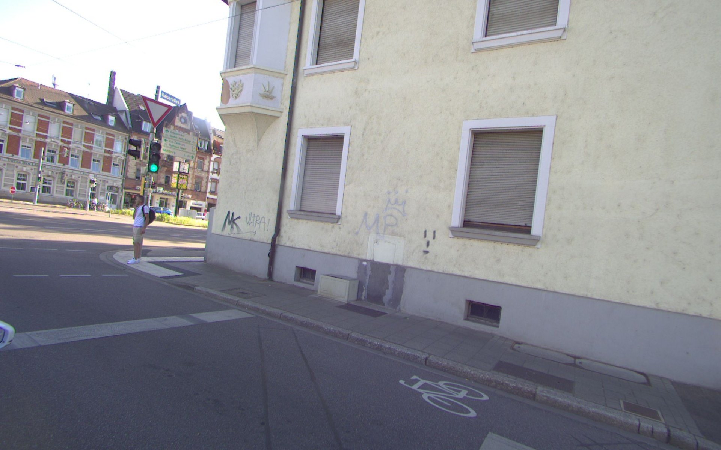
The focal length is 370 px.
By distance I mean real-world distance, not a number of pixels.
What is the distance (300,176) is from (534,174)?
5122 millimetres

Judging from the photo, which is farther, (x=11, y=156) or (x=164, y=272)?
(x=11, y=156)

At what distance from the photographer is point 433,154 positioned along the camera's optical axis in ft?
23.3

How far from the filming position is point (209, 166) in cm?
6628

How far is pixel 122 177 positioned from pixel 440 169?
6007 cm

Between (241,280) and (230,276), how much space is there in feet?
1.81

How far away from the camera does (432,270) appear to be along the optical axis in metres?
6.99

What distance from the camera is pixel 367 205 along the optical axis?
782 centimetres

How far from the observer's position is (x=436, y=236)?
6.99 metres

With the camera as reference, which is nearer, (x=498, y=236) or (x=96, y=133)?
(x=498, y=236)

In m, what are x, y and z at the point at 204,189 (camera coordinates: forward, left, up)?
(65.81, 28.07, 7.73)

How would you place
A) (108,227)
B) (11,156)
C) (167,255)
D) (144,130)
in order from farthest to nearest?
(144,130), (11,156), (108,227), (167,255)

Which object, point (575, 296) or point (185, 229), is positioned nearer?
point (575, 296)

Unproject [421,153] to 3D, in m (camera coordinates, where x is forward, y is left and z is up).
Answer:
(7.23, -1.16, 1.52)

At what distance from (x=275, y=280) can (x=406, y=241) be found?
3517 millimetres

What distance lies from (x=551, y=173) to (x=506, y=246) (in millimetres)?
1352

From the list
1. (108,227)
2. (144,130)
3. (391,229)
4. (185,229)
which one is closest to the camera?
(391,229)

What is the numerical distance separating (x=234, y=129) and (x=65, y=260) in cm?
502

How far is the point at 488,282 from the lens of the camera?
6387 mm

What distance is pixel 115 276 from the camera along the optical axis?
25.4 ft

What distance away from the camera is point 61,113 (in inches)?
1864

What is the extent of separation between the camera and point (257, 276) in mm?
9249

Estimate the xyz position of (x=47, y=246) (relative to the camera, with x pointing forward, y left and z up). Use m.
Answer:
(10.45, 8.88, -0.32)
